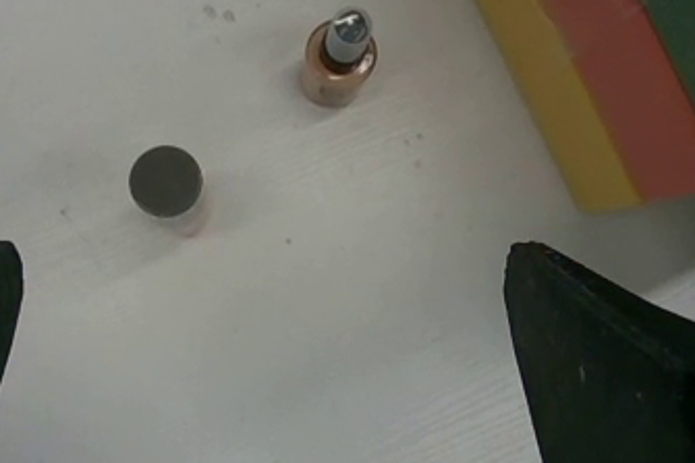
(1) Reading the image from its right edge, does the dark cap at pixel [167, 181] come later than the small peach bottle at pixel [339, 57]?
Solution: yes
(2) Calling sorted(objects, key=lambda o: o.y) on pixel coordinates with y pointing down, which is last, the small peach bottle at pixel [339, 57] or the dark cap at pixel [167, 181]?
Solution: the dark cap
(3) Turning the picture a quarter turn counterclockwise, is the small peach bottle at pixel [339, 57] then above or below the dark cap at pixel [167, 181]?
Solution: above
